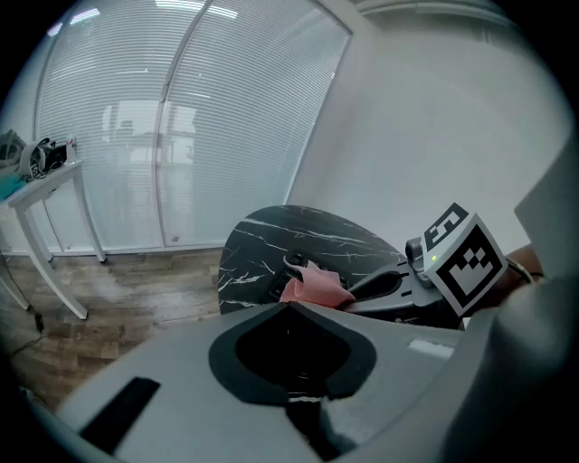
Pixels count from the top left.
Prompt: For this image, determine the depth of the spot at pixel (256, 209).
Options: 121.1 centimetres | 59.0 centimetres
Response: 121.1 centimetres

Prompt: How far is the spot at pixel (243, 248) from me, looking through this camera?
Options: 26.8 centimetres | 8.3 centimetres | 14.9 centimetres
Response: 26.8 centimetres

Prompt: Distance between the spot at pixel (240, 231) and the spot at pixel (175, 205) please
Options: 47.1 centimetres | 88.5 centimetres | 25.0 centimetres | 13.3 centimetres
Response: 88.5 centimetres

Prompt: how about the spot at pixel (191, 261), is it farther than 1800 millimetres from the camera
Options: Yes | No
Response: No

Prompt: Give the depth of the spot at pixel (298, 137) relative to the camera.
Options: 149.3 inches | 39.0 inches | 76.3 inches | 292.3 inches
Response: 39.0 inches

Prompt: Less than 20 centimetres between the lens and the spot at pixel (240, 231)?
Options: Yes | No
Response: No

